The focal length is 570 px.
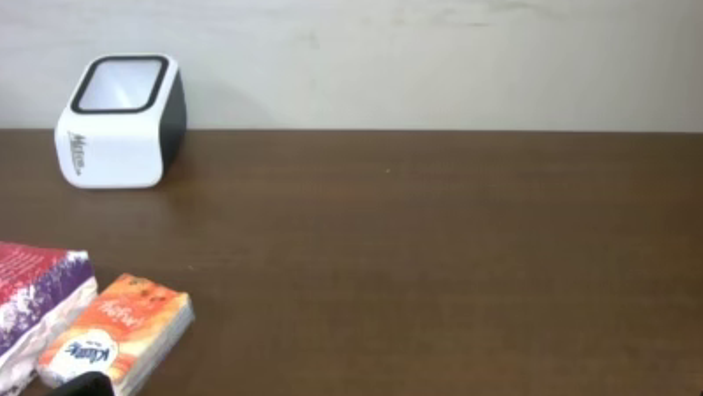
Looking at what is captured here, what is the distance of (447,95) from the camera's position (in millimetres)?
608

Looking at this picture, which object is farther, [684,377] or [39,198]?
[39,198]

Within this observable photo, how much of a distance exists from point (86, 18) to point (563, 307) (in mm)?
535

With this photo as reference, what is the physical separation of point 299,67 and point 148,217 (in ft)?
0.737

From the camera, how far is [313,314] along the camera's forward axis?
0.372 metres

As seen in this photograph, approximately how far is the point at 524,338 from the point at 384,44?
0.353 m

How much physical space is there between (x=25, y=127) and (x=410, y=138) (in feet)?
1.417

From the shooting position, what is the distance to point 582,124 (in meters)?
0.609

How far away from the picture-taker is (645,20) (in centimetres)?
55.1

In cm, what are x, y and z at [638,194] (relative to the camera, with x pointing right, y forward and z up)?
(25.8, 49.0, 0.3)

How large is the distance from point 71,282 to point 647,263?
38.5 cm

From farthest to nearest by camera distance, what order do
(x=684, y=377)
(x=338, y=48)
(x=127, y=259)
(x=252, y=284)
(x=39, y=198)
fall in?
(x=338, y=48) → (x=39, y=198) → (x=127, y=259) → (x=252, y=284) → (x=684, y=377)

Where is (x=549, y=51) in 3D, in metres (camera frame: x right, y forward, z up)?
(0.206, 0.575, 0.152)

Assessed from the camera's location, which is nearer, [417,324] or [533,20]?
[417,324]

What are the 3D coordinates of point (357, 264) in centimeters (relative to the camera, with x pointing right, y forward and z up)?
(0.6, 41.7, -4.8)

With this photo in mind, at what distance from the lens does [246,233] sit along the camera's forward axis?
0.462m

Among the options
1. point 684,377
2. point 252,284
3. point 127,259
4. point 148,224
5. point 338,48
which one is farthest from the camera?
point 338,48

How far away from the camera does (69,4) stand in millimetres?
596

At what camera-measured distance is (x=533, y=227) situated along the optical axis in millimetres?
449

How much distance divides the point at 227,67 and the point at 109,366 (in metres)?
0.379

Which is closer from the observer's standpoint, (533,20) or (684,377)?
(684,377)

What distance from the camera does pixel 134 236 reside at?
46.4 centimetres

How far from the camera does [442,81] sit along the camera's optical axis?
1.970 ft
